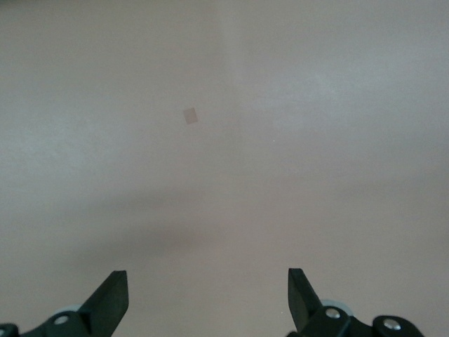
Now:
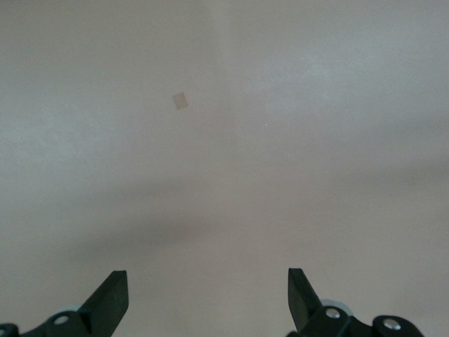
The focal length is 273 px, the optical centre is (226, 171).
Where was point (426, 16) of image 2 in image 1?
[431, 40]
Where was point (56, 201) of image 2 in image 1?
[64, 211]
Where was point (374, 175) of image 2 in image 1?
[380, 193]
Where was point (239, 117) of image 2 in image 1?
[248, 133]
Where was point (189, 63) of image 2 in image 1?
[200, 80]
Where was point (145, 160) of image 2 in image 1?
[154, 173]
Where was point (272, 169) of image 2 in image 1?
[279, 185]
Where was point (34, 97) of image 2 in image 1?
[48, 109]
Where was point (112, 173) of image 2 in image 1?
[121, 185]
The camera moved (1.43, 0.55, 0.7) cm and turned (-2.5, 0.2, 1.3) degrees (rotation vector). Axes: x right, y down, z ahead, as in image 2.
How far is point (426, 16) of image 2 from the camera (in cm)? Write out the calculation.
Match in image 1: (431, 40)
Lens distortion: small
Without the rotation = (431, 40) rotated by (2.5, -0.2, -1.3) degrees = (431, 21)
Parallax in x = 431 - 426 = 5 px, too small to triangulate
Estimated depth ≈ 51.2 cm
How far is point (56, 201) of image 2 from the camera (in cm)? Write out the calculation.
Match in image 1: (64, 211)
Lens distortion: small
Without the rotation = (64, 211) rotated by (2.5, -0.2, -1.3) degrees = (64, 203)
Parallax in x = 64 - 56 = 8 px, too small to triangulate
Estimated depth ≈ 56.9 cm
